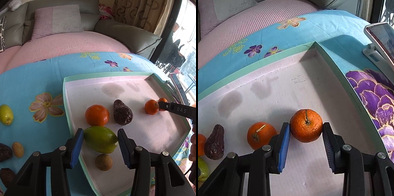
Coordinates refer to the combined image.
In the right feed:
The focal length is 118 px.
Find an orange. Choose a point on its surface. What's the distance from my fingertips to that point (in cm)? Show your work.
Where the fingertips would meet: pixel (305, 128), depth ≈ 12.9 cm
Orange: pixel (306, 126), depth ≈ 11.0 cm
Ahead = object depth - fingertip depth = 11.0 - 12.9 = -1.9 cm
Right of the fingertips ≈ 0.0 cm
Down from the fingertips ≈ -0.7 cm
Straight-line distance = √(ahead² + right² + down²) = √((-1.9)² + 0.0² + (-0.7)²) = 2.0 cm
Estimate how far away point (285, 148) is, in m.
0.089
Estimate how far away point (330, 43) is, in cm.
21.1
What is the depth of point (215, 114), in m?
0.165
